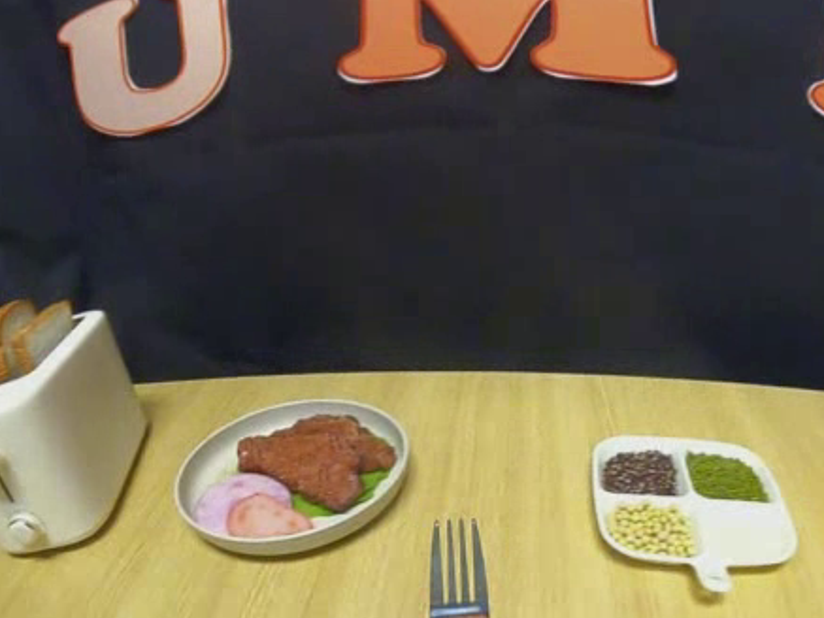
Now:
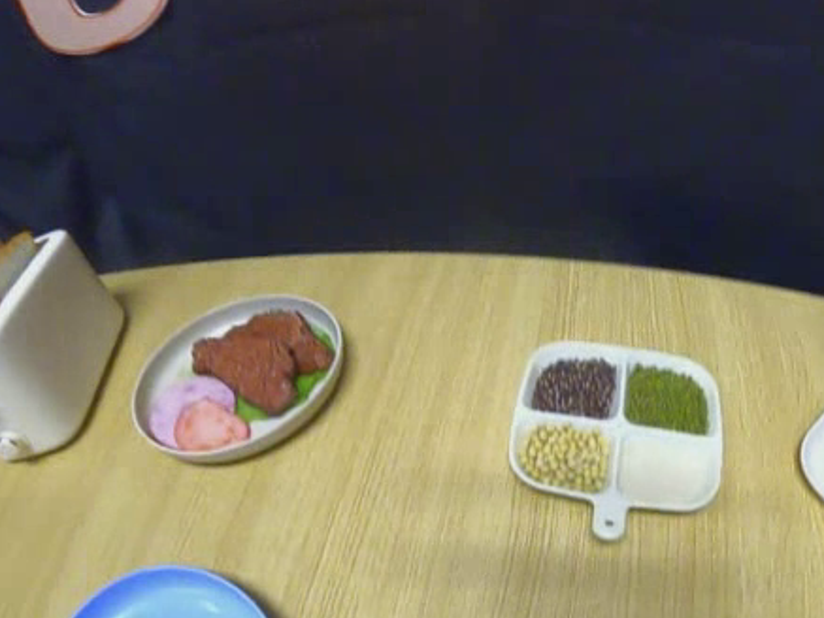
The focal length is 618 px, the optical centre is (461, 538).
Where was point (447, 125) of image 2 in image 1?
[478, 245]
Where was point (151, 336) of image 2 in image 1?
[184, 438]
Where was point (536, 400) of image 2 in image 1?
[609, 485]
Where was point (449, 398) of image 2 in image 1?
[518, 489]
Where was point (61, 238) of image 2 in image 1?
[98, 317]
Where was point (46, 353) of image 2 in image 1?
[83, 426]
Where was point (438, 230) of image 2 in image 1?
[460, 354]
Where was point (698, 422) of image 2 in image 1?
[759, 493]
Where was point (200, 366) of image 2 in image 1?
[248, 463]
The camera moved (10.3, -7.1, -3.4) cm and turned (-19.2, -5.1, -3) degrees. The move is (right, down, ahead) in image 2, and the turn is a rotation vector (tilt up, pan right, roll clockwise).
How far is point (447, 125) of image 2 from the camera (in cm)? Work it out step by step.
Match in image 1: (478, 245)
Lens distortion: too large to triangulate
Estimated depth ≈ 47.4 cm
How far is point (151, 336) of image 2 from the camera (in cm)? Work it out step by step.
Match in image 1: (184, 438)
Lens distortion: too large to triangulate
Estimated depth ≈ 57.1 cm
